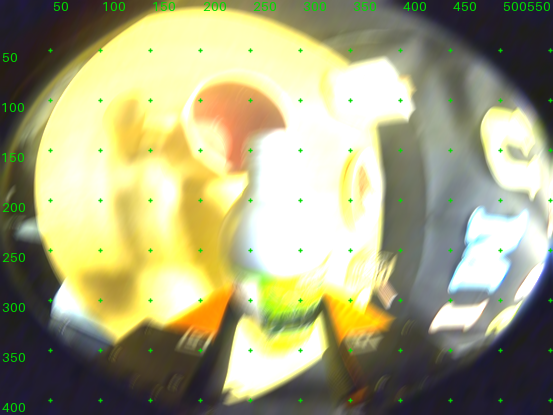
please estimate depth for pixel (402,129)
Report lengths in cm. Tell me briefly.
The camera is separated from pixel (402,129) by 50.4 cm.
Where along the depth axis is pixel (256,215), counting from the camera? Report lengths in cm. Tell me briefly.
In this image, the depth of pixel (256,215) is roughly 8.3 cm.
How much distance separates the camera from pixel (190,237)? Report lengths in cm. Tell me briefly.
From the viewpoint of this photo, pixel (190,237) is 20.4 cm away.
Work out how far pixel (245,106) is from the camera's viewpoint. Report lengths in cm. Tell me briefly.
From the viewpoint of this photo, pixel (245,106) is 15.1 cm away.
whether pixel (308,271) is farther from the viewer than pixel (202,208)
No.
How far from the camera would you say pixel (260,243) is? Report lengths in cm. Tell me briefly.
From the viewpoint of this photo, pixel (260,243) is 7.9 cm away.
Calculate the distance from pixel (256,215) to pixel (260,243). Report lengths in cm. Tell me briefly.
The Euclidean distance from pixel (256,215) to pixel (260,243) measures 1.4 cm.
